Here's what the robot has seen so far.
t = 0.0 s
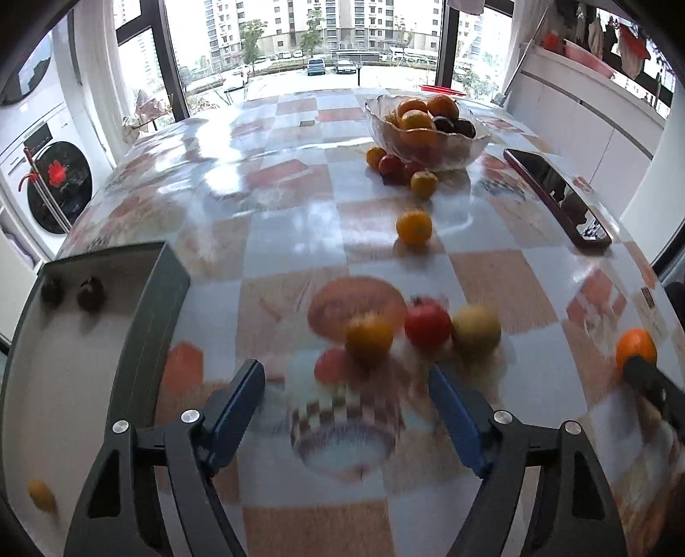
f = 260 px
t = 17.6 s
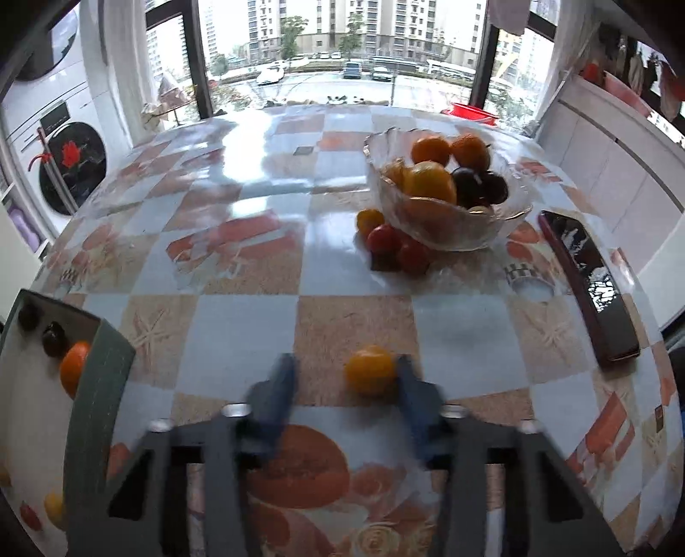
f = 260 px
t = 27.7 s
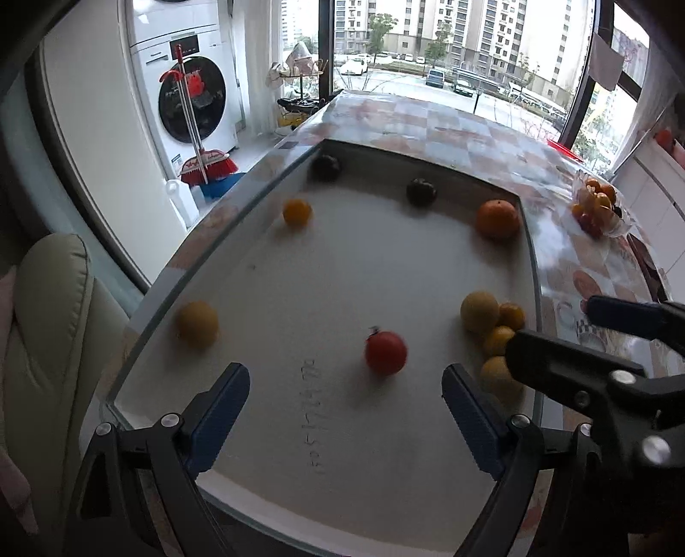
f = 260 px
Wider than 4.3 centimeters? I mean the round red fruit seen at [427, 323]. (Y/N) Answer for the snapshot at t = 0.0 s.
N
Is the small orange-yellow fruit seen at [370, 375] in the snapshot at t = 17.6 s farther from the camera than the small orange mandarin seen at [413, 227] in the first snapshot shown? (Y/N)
N
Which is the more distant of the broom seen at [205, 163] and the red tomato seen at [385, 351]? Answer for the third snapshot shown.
the broom
